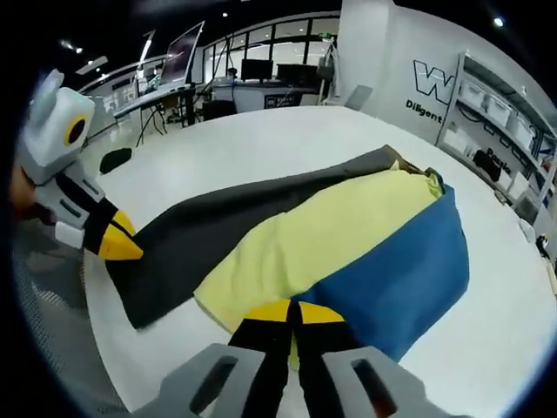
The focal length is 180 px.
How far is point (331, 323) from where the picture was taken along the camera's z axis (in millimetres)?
81

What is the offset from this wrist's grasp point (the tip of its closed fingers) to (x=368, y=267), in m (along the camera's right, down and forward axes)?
(0.055, -0.014, 0.012)

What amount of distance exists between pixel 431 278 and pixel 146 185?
38.9 centimetres

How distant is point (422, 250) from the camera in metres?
0.154

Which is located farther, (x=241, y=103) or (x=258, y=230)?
(x=241, y=103)

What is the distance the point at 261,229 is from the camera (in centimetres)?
16.2

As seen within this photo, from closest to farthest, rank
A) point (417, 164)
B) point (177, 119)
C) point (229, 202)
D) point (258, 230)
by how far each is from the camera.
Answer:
point (258, 230)
point (229, 202)
point (417, 164)
point (177, 119)

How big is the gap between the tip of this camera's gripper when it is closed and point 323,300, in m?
0.015

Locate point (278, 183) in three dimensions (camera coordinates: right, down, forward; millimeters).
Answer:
(-11, -41, 214)

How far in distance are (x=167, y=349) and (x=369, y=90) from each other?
222.8 cm

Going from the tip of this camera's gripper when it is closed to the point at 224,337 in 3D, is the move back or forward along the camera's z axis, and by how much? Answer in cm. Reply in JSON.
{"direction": "back", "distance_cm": 2.4}

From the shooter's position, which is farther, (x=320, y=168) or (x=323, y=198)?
(x=320, y=168)

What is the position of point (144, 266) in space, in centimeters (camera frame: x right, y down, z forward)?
(-13.5, 4.5, 13.0)

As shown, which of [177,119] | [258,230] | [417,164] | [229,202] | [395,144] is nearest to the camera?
[258,230]

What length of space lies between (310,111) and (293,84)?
5.760 feet

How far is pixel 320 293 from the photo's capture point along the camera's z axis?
0.410 ft

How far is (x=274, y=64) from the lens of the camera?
2.964 meters

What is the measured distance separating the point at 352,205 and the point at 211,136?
13.81 inches

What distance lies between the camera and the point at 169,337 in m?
0.094

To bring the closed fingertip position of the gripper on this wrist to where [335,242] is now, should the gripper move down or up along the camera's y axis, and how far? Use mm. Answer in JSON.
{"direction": "up", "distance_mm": 34}

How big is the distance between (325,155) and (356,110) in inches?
71.56

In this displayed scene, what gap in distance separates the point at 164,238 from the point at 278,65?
3980 mm

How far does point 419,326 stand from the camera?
10.7 cm

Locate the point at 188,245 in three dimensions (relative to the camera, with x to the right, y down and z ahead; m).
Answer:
(-0.095, 0.025, 0.155)

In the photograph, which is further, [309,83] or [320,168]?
[309,83]

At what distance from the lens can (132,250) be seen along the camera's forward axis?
12.1cm

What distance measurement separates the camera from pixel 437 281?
0.132 metres
